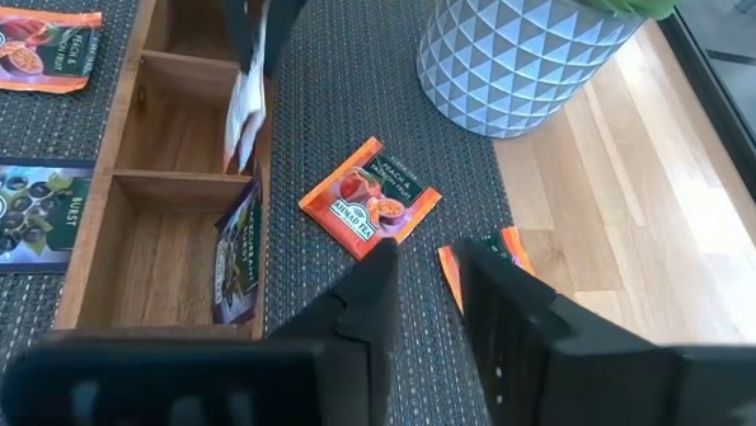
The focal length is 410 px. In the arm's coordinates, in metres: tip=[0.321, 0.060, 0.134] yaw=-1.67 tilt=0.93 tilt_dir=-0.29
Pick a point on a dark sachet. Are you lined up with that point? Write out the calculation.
Dark sachet: pixel (238, 254)
Spot straight below the gripper: (345, 362)
Offset right in the image ≈ -0.062 m
Offset up in the image ≈ 0.039 m
Image right, in the arm's axes = (cos(yaw), sin(yaw)) = (cos(-1.67), sin(-1.67)) = (-0.099, -0.995)
Image up, in the arm's axes = (-sin(yaw), cos(yaw)) = (0.995, -0.099)
Move = offset right · image right + offset up · image up = -0.062 · (-0.099, -0.995) + 0.039 · (0.995, -0.099) = (0.045, 0.058) m
Target = tip + move = (0.321, 0.060) + (0.045, 0.058) = (0.366, 0.118) m
Length of the move = √(0.045² + 0.058²) = 0.073 m
Lined up (within 0.02 m)? 0.073 ≥ 0.02, so no
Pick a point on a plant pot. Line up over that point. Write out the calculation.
Plant pot: pixel (526, 45)
Spot straight below the gripper: (345, 362)
Offset right in the image ≈ 0.088 m
Offset up in the image ≈ 0.176 m
Image right, in the arm's axes = (cos(yaw), sin(yaw)) = (cos(-1.67), sin(-1.67)) = (-0.099, -0.995)
Image up, in the arm's axes = (-sin(yaw), cos(yaw)) = (0.995, -0.099)
Move = offset right · image right + offset up · image up = 0.088 · (-0.099, -0.995) + 0.176 · (0.995, -0.099) = (0.166, -0.105) m
Target = tip + move = (0.321, 0.060) + (0.166, -0.105) = (0.487, -0.045) m
Length of the move = √(0.166² + (-0.105)²) = 0.196 m
Lined up before moving (within 0.02 m)? 0.196 ≥ 0.02, so no
